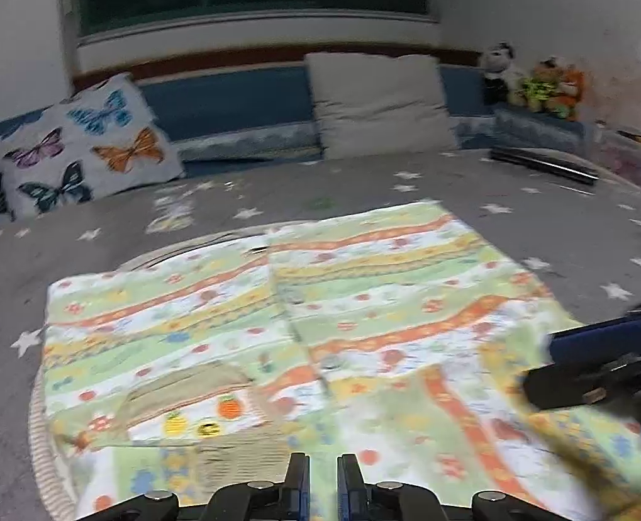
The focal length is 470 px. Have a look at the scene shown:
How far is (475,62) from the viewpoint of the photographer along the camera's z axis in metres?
2.351

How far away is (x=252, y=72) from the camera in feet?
5.796

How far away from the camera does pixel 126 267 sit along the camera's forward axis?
358 millimetres

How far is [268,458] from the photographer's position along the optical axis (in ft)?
0.566

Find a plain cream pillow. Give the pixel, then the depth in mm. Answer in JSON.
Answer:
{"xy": [380, 104], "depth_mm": 1820}

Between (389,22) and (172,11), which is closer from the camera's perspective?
(172,11)

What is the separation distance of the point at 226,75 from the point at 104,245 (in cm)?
153.0

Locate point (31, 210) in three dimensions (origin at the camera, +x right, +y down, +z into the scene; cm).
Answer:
(-89.1, -19.6, 125.8)

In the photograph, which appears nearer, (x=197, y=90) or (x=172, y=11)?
(x=197, y=90)

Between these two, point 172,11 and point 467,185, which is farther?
point 172,11

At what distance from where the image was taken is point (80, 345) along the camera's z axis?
0.843 ft

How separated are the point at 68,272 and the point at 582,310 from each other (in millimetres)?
404

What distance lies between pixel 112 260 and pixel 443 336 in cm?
27.4

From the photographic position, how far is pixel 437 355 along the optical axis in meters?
0.253

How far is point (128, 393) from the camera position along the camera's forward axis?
222 millimetres

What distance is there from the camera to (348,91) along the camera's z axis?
70.95 inches

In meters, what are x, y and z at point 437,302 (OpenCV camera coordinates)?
(0.076, 0.026, 0.298)

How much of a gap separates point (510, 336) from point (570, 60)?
6.822 ft
